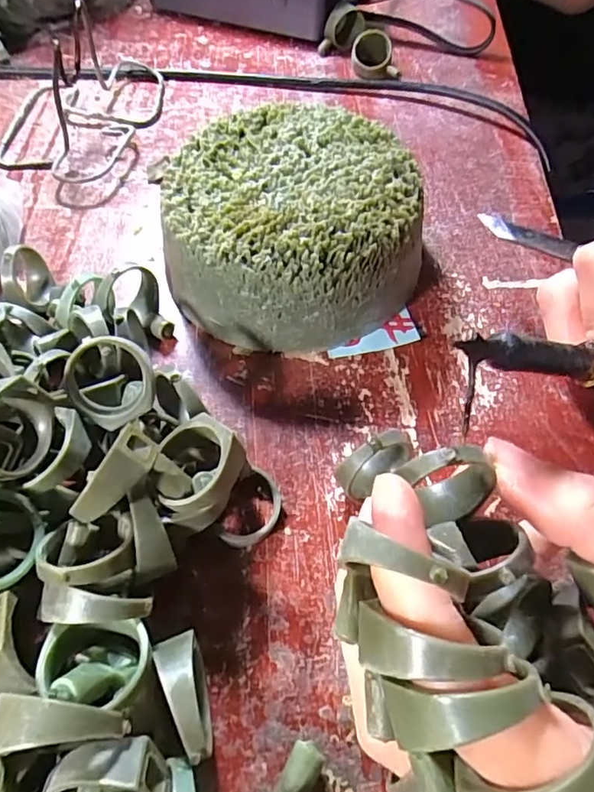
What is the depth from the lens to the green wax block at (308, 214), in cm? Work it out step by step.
Opposite edges: (161, 229), (422, 229)
Real size parallel to the image plane ≈ 10.8 cm
Apparent size = 422 − 161 = 261 px
Focal length ≈ 520 px
Distance = focal length × real size / apparent size = 520 × 10.8 / 261 = 21.5 cm
